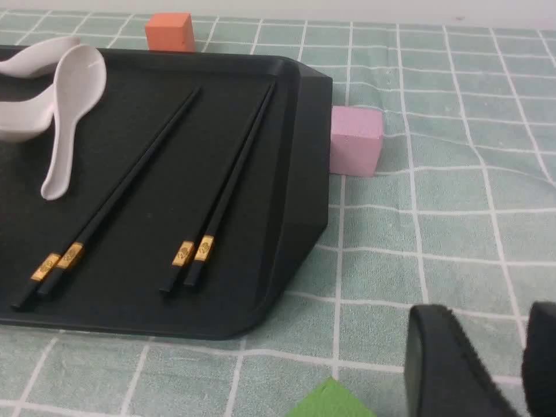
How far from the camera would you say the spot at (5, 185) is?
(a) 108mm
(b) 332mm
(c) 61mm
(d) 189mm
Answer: (b) 332mm
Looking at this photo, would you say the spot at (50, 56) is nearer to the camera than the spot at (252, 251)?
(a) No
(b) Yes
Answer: (a) No
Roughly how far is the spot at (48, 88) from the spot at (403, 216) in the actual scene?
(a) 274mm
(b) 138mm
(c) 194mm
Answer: (a) 274mm
